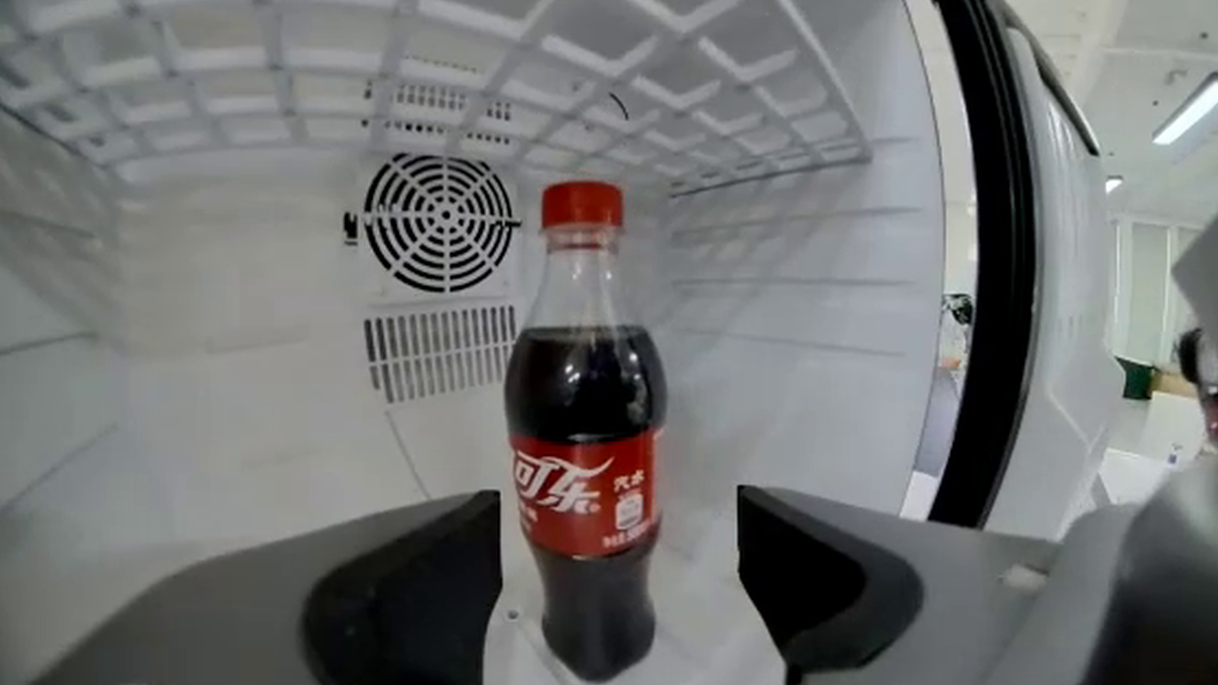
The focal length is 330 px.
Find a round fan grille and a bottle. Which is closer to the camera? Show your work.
Round fan grille: at (442, 225), depth ≈ 15.8 cm
Bottle: at (584, 387), depth ≈ 11.6 cm
Compare the depths: 11.6 < 15.8
Closer: bottle
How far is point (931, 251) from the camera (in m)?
0.142
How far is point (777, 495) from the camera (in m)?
0.073
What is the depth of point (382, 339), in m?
0.152
